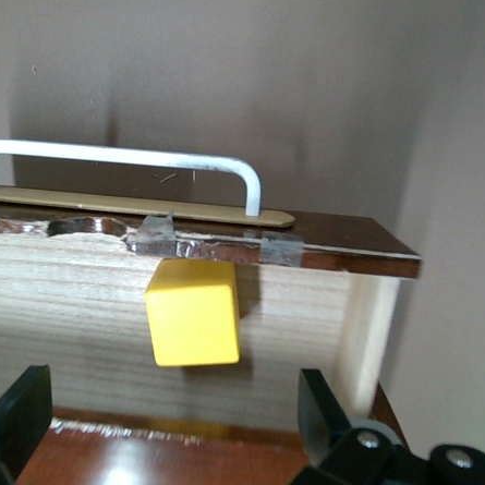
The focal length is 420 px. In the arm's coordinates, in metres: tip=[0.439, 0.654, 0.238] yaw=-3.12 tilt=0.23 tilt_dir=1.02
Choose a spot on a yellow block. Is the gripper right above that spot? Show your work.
Yellow block: pixel (190, 293)
Spot straight below the gripper: (202, 292)
Error right in the image ~ -0.006 m
Error up in the image ~ -0.001 m
Image right, in the arm's axes = (cos(yaw), sin(yaw)) = (cos(-3.12), sin(-3.12)) = (-1.000, -0.022)
Image up, in the arm's axes = (-sin(yaw), cos(yaw)) = (0.022, -1.000)
Move = error right * image right + error up * image up = -0.006 * (-1.000, -0.022) + (-0.001) * (0.022, -1.000) = (0.006, 0.001) m
Target = tip + move = (0.439, 0.654) + (0.006, 0.001) = (0.445, 0.655) m
Length of the move = sqrt(0.006**2 + 0.001**2) = 0.006 m
Lined up (within 0.02 m)? 0.006 < 0.02, so yes
